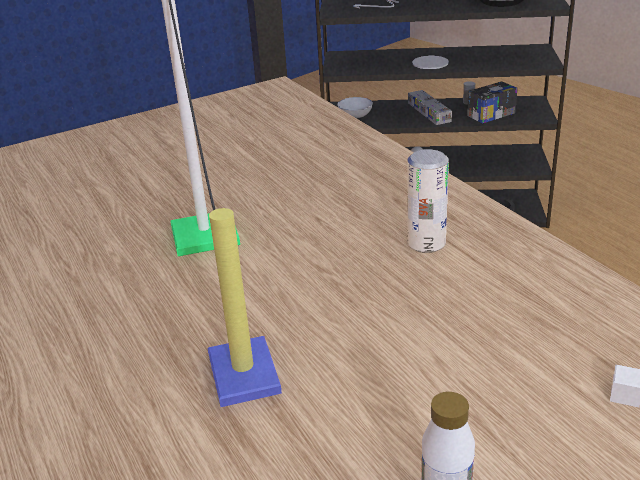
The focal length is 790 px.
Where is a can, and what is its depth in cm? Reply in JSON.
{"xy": [427, 200], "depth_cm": 102.2}
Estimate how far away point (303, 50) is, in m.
3.530
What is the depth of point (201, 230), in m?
1.125
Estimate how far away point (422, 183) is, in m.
1.010
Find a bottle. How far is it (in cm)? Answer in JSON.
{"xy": [448, 440], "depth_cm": 63.0}
